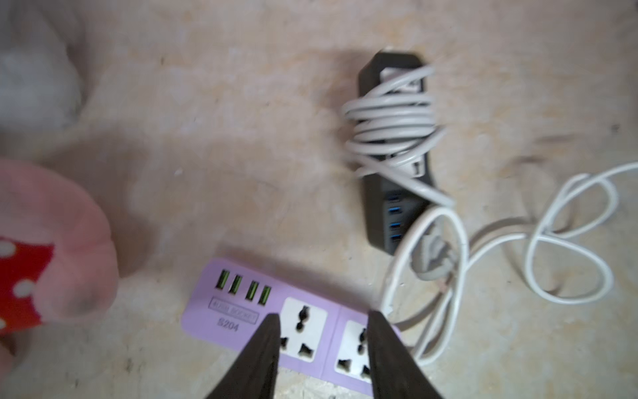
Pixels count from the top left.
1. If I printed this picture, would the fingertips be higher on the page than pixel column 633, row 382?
yes
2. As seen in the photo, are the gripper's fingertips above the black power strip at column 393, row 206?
no
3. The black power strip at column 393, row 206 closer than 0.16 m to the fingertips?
yes
